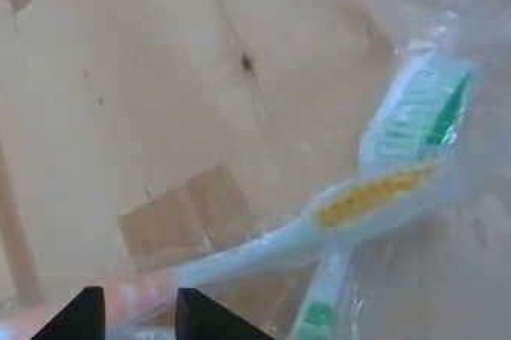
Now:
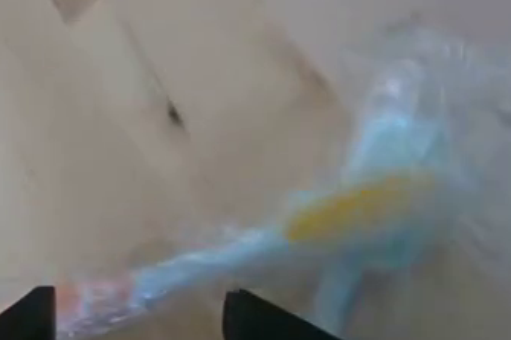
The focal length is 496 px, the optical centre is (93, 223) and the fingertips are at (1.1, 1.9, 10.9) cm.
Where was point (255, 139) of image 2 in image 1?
[318, 87]
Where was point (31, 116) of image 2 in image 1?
[105, 55]
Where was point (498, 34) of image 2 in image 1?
out of view
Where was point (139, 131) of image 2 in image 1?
[211, 77]
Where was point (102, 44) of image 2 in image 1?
out of view
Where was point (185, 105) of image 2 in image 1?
[257, 55]
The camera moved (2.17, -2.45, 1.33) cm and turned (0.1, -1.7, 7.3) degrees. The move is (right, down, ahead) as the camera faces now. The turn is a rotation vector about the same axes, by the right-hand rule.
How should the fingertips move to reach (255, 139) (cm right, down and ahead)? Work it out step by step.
In image 1: (318, 87)
Lens distortion: small
Without the rotation = (318, 87) rotated by (-0.1, 1.7, -7.3) degrees = (316, 57)
Shift in y = 57 - 139 = -82 px
Pixels from centre = 57 - 223 = -166 px
Depth = (focal length · move down - pixels from centre · move ahead) / shift = (496 · (-2.45) - (-166) · 1.33) / (-82) = (-1215.2 - (-220.78)) / (-82) = -994.42 / (-82) = 12.1 cm
Right of the camera = (x - centre x) · depth / focal length = (255 - 93) · 12.1 / 496 = 4.0 cm
Down from the camera = (y - centre y) · depth / focal length = (139 - 223) · 12.1 / 496 = -2.0 cm
Offset = (right, down, depth) - fingertips = (4.0, -2.0, 12.1) - (1.1, 1.9, 10.9) = (2.9, -3.9, 1.2) cm
Would the fingertips close on that exact spot? no
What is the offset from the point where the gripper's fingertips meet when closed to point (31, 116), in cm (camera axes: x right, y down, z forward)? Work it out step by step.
In image 1: (105, 55)
Lens distortion: small
Without the rotation = (105, 55) rotated by (-0.1, 1.7, -7.3) degrees = (98, 55)
Shift in x = 98 - 31 = 67 px
Pixels from centre = 98 - 93 = 5 px
Depth = (focal length · move right - pixels from centre · move ahead) / shift = (496 · 2.17 - 5 · 1.33) / 67 = (1076.32 - 6.65) / 67 = 1069.67 / 67 = 16.0 cm
Right of the camera = (x - centre x) · depth / focal length = (31 - 93) · 16.0 / 496 = -2.0 cm
Down from the camera = (y - centre y) · depth / focal length = (116 - 223) · 16.0 / 496 = -3.5 cm
Offset = (right, down, depth) - fingertips = (-2.0, -3.5, 16.0) - (1.1, 1.9, 10.9) = (-3.1, -5.4, 5.1) cm
Would the fingertips close on that exact spot? no
